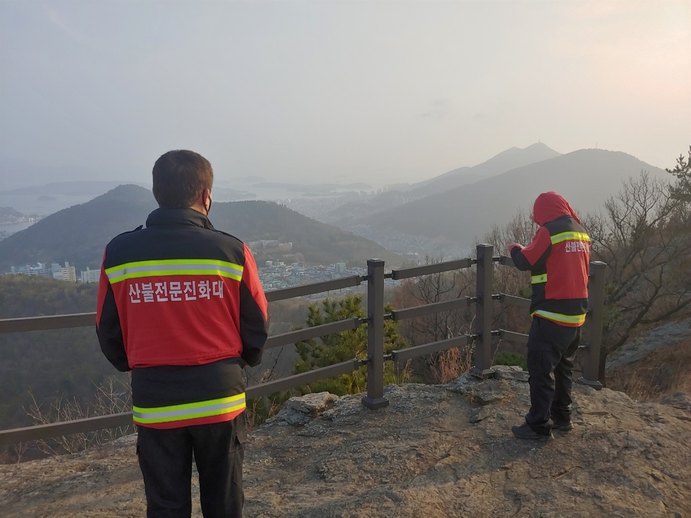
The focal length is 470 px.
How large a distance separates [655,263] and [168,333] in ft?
64.9

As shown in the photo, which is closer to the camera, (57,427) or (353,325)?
(57,427)

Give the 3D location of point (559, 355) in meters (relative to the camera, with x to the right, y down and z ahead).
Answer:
(1.64, 0.74, 3.62)

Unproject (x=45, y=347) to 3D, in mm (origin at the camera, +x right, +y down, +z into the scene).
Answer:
(-18229, 5389, 28625)

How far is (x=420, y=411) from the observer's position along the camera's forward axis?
14.1ft

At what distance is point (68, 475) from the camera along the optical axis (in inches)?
136

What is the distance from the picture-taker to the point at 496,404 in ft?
14.2

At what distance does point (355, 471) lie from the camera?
11.1 ft

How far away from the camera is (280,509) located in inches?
116

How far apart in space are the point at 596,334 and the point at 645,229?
16073 mm

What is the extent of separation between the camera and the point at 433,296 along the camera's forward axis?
2338 centimetres

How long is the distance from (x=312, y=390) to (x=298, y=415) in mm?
2542

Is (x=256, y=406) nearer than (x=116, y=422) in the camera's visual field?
No

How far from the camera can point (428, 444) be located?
12.1 ft

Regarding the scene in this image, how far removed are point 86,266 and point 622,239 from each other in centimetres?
4801

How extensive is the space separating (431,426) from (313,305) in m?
6.29

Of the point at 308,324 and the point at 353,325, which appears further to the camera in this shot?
the point at 308,324

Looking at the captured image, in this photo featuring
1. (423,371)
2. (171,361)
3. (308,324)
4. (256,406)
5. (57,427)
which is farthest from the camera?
(423,371)

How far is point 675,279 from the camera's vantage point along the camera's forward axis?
693 inches

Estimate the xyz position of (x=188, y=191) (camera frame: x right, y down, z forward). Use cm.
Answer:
(-66, -29, 199)

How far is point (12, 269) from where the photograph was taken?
5166 centimetres

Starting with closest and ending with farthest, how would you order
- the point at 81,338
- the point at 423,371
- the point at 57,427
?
1. the point at 57,427
2. the point at 423,371
3. the point at 81,338

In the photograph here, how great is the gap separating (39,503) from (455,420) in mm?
3150
